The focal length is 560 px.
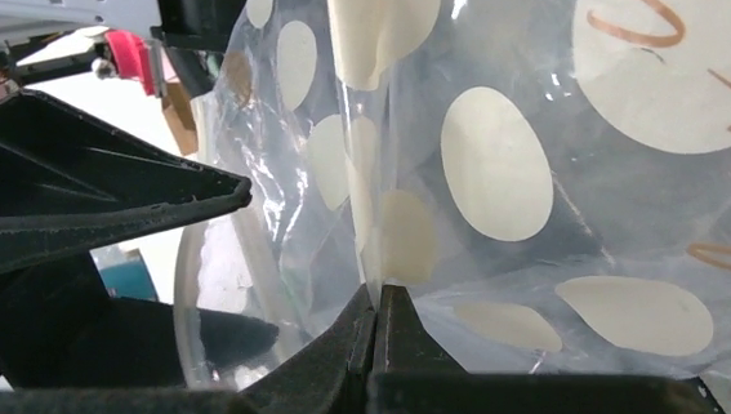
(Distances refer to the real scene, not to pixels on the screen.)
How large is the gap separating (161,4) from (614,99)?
0.304m

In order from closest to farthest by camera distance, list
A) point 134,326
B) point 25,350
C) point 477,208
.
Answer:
1. point 477,208
2. point 25,350
3. point 134,326

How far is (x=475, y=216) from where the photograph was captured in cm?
18.2

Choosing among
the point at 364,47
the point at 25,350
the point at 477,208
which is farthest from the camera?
the point at 25,350

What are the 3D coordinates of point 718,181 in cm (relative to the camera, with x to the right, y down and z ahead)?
(13.4, -1.0, 20.1)

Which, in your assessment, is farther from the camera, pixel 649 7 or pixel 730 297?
pixel 730 297

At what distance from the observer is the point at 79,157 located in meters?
0.180

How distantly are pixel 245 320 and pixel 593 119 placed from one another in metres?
0.153

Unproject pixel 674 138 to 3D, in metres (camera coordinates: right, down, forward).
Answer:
(0.116, -0.026, 0.201)

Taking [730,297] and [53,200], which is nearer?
[53,200]

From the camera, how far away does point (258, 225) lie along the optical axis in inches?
8.00

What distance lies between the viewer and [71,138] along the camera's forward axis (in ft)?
0.607

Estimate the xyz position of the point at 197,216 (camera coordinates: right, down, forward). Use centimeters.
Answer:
(-4.9, 0.3, 16.8)

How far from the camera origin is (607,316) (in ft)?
0.704

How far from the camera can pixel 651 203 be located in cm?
20.9

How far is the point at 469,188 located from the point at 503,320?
49 mm

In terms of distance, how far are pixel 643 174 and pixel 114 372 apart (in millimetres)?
213

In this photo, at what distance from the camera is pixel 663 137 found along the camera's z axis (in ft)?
0.662

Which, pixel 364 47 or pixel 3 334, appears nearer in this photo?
pixel 364 47

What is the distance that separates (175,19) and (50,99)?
0.738 ft

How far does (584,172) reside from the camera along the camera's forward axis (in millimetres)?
210

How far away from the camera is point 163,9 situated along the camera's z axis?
385 millimetres

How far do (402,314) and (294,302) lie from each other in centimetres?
9.7
